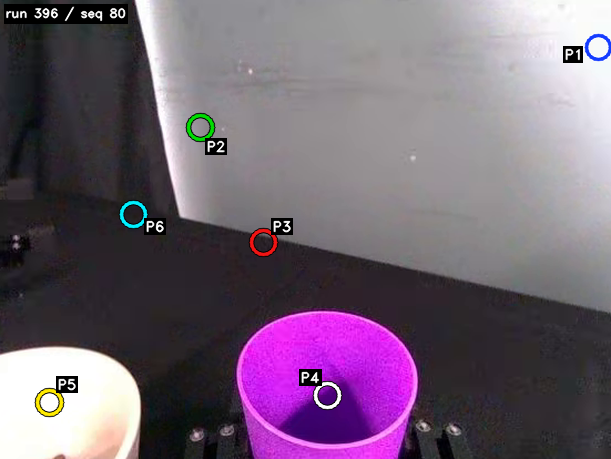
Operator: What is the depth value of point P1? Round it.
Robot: About 55 centimeters
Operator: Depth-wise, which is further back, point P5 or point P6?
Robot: Point P6
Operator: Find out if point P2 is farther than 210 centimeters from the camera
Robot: No
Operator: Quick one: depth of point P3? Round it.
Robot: About 53 centimeters
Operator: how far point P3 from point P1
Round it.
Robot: About 48 centimeters
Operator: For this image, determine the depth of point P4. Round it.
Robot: About 16 centimeters
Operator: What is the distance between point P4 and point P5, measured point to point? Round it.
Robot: About 16 centimeters
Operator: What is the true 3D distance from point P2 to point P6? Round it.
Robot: About 36 centimeters
